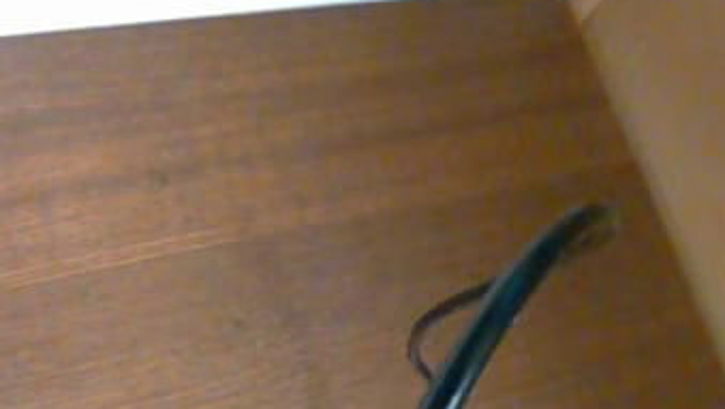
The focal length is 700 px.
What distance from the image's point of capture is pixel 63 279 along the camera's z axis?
1.175ft

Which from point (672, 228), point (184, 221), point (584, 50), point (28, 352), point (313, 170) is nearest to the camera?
point (28, 352)

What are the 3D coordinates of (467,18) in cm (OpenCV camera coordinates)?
(7.4, -13.0, 50.2)

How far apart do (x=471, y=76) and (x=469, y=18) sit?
4.8 cm

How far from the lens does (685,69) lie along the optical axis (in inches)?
17.97

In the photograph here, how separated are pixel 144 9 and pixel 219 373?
21.9cm

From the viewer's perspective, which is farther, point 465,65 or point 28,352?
point 465,65

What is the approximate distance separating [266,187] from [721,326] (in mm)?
309

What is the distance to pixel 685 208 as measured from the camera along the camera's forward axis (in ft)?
1.529

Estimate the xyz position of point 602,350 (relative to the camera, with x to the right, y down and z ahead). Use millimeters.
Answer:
(150, 91, 425)

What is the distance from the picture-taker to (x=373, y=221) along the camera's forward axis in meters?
0.419

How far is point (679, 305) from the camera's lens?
0.453 meters

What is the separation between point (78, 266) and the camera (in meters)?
0.363

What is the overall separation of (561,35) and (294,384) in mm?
325

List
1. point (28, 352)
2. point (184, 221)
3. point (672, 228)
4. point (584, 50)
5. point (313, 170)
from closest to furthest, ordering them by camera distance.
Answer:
1. point (28, 352)
2. point (184, 221)
3. point (313, 170)
4. point (672, 228)
5. point (584, 50)

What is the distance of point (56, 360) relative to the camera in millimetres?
342

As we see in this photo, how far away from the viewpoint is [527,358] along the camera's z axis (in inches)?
16.10

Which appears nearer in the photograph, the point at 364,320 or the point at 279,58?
the point at 364,320

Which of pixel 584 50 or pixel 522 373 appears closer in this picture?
pixel 522 373

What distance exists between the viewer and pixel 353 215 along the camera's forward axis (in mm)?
417

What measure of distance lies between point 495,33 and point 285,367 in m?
0.282

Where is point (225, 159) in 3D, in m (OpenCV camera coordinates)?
(-0.079, -0.025, 0.409)
